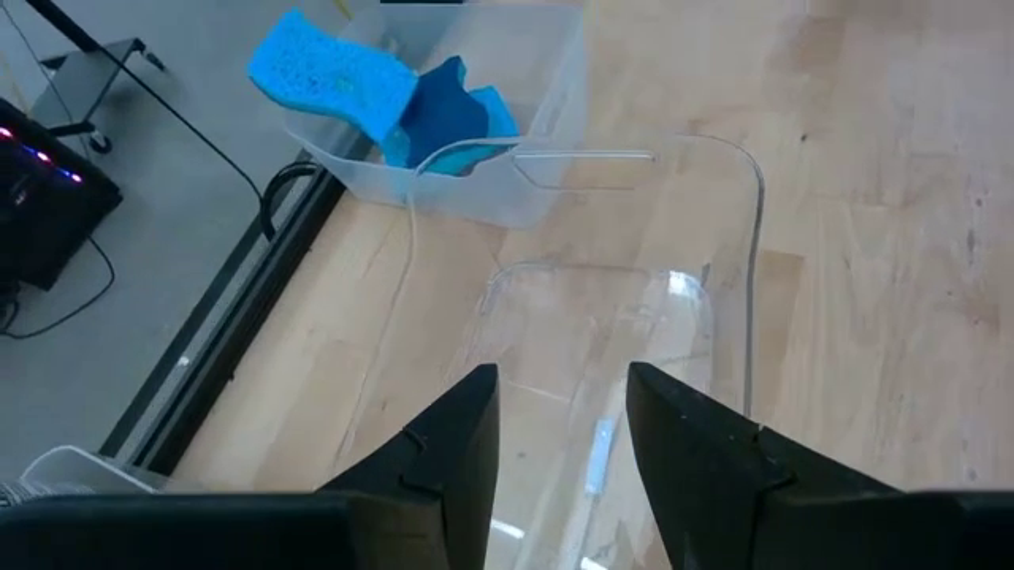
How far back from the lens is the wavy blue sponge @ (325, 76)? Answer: 0.356 m
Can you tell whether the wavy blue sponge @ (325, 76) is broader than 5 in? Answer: no
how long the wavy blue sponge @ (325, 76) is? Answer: 0.107 m
